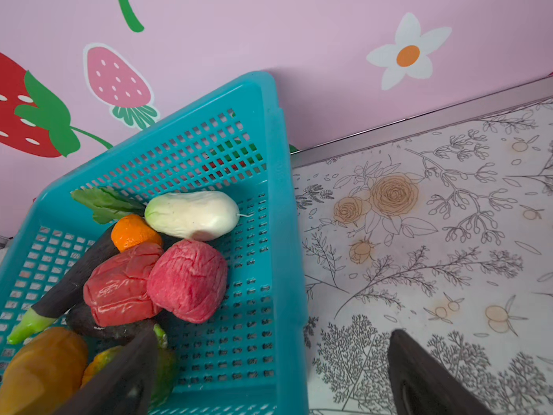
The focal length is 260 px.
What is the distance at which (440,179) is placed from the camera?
22.6cm

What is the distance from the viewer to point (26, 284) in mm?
305

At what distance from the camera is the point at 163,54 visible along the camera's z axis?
0.243 m

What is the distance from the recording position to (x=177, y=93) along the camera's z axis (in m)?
0.279

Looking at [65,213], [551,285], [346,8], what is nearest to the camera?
[551,285]

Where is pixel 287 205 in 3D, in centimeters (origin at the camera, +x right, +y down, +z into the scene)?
(0.6, -0.1, 15.2)

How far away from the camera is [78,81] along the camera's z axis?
273 mm

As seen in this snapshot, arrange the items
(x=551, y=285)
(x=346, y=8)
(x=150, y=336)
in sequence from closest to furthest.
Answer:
(x=150, y=336) < (x=551, y=285) < (x=346, y=8)

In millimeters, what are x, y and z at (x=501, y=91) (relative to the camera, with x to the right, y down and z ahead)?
(210, -102, 247)

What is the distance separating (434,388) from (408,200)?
18.2cm

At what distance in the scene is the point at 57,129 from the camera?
333mm

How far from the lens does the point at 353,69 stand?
9.60 inches

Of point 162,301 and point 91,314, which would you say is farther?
point 91,314

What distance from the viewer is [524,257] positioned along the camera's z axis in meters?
0.180

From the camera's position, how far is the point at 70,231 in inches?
13.97

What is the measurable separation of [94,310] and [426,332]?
284 millimetres

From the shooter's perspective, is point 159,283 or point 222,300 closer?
point 159,283

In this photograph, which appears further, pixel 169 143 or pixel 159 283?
pixel 169 143

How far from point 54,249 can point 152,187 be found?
151 mm

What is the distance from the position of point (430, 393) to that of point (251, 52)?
0.251 metres

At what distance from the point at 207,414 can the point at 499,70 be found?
36.1cm

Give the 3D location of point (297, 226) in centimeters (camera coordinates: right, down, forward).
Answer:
(1.1, 0.9, 14.6)

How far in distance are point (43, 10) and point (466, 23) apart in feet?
1.150
